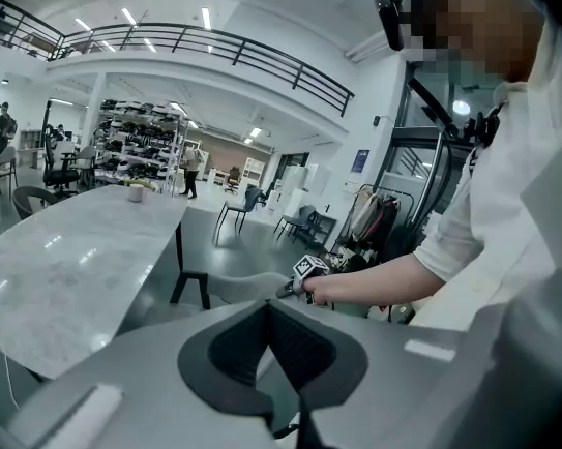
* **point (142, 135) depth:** 7.1 feet
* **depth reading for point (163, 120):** 7.2 feet
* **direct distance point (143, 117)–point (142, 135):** 1.2 feet
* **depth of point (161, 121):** 7.2 feet
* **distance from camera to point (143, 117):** 6.6 feet
